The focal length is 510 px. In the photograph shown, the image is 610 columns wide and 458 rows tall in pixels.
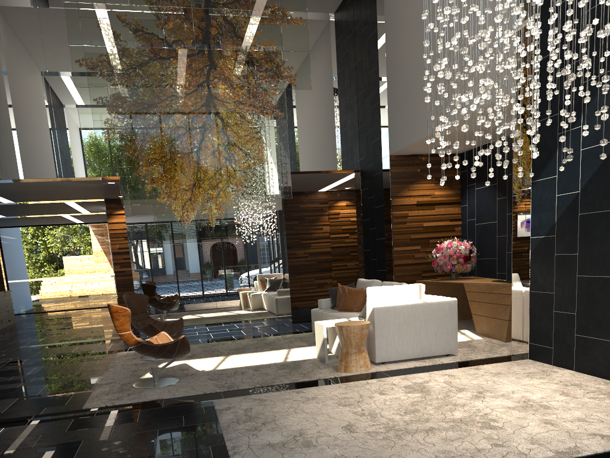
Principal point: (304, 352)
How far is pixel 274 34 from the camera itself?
8.11 metres

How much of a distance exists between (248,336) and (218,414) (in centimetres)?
448

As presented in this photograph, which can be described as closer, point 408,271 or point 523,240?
point 523,240

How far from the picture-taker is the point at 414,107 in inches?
293

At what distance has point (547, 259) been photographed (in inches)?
203

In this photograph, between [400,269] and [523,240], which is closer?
[523,240]

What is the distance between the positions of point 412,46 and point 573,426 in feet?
20.3

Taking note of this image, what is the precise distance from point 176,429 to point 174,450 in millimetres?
487

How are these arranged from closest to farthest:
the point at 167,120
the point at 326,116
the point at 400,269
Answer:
the point at 167,120 < the point at 400,269 < the point at 326,116

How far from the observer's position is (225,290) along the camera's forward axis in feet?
31.1

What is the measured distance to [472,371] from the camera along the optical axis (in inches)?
206

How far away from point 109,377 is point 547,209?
5.13 meters

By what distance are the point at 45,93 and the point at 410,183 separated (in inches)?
240

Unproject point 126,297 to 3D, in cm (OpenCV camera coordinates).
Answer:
(-248, -77, 713)

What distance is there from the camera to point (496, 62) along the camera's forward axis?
12.9ft

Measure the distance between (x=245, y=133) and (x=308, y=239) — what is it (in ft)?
15.1

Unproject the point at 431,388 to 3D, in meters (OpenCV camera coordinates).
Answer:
(1.16, 0.33, 4.69)

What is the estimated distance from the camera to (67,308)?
17.3m

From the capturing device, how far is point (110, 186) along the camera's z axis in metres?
9.70

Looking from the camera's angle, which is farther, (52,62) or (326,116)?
(326,116)

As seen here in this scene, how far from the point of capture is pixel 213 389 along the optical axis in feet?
17.0

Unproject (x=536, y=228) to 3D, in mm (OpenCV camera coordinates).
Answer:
(2371, -1267, 5263)

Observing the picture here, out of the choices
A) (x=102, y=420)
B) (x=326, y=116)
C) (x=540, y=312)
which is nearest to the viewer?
(x=102, y=420)
